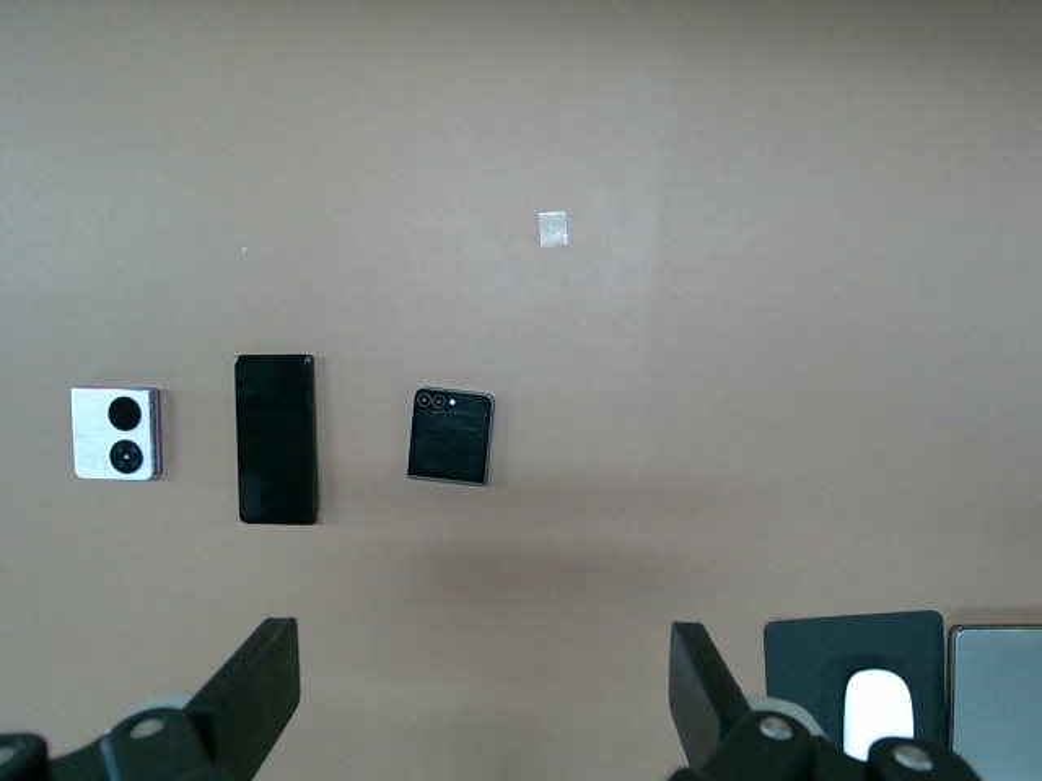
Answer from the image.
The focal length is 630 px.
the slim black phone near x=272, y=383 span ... 15.5 cm
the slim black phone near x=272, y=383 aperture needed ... 7.2 cm
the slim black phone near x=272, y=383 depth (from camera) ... 56.8 cm
